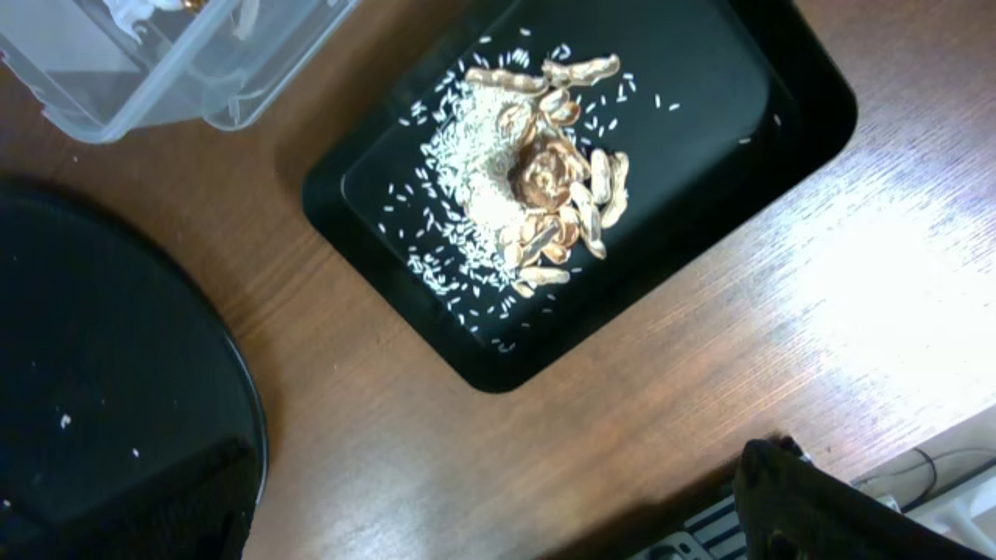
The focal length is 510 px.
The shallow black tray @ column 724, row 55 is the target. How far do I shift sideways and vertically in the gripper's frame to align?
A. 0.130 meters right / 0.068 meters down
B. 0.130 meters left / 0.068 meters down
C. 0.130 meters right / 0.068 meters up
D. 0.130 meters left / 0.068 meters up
C.

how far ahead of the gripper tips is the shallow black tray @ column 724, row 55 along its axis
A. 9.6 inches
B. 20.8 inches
A.

